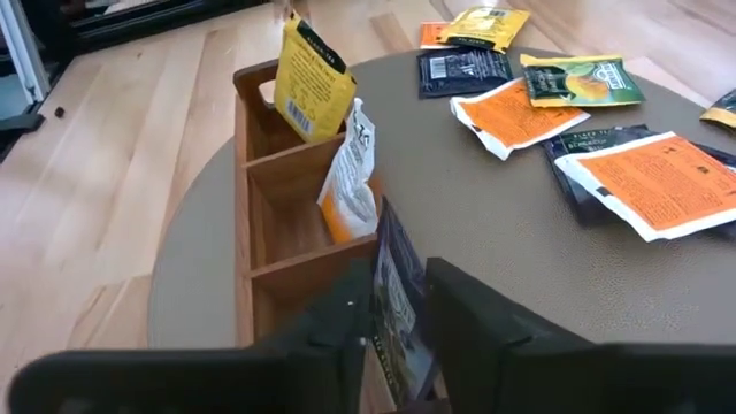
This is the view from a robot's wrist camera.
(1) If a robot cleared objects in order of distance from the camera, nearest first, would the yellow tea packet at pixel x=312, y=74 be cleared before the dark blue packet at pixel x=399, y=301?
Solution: No.
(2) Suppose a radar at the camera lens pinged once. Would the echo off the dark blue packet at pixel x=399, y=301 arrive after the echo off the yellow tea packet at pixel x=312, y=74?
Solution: No.
